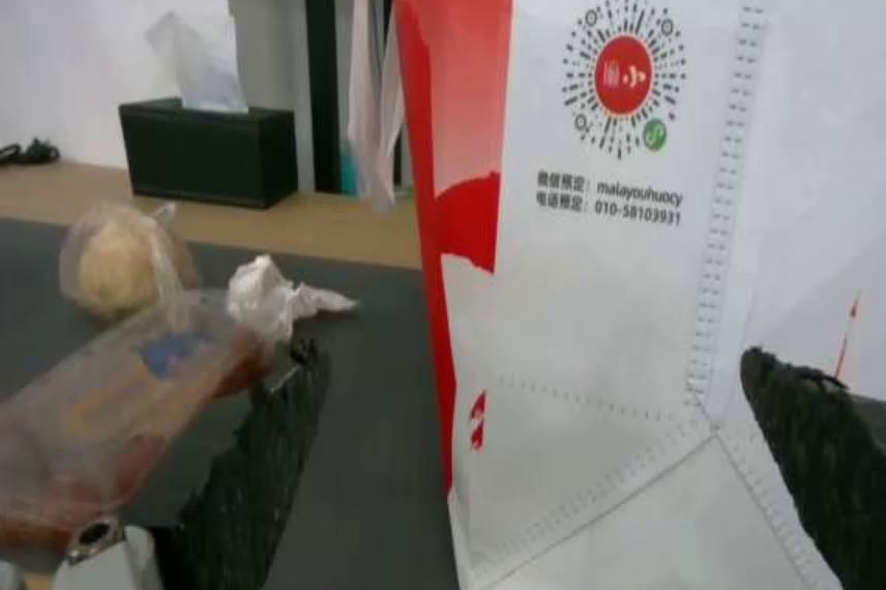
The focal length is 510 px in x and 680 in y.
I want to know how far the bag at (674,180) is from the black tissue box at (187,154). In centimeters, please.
76.0 cm
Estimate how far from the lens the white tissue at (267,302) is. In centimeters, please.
46.2 cm
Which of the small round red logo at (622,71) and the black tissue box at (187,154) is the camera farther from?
the black tissue box
